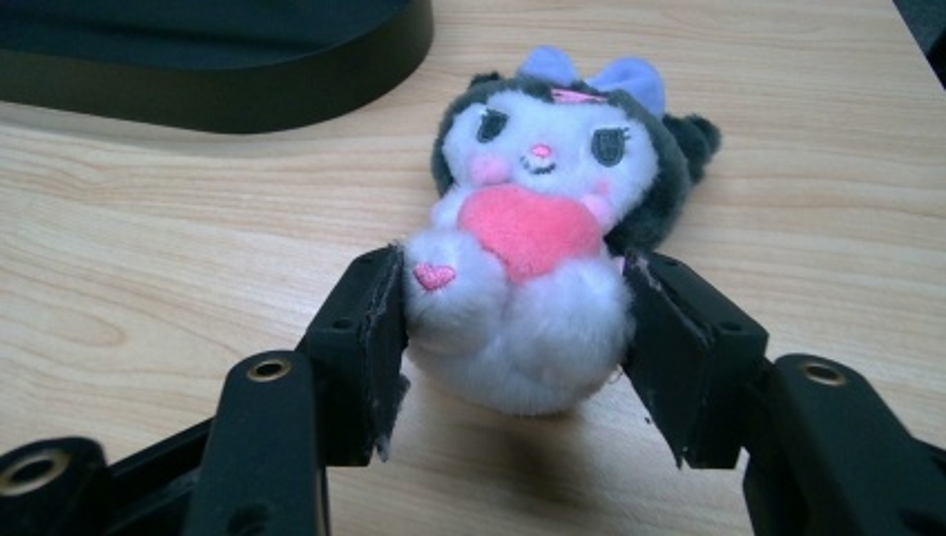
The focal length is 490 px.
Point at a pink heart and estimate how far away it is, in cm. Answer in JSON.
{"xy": [536, 244], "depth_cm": 9.1}
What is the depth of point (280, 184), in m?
0.186
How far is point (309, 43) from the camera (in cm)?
24.2
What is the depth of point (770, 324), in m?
0.143
